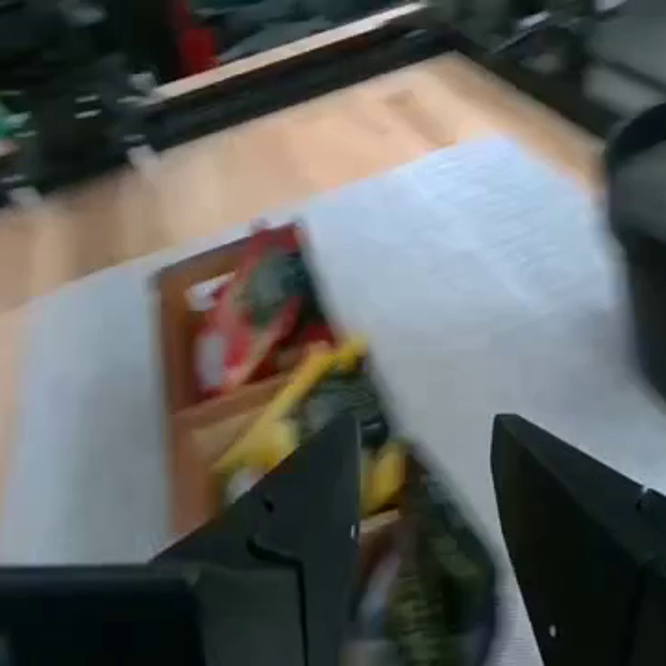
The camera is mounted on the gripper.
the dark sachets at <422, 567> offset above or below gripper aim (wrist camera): 5.0 centimetres down
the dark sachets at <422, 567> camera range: 14.7 centimetres
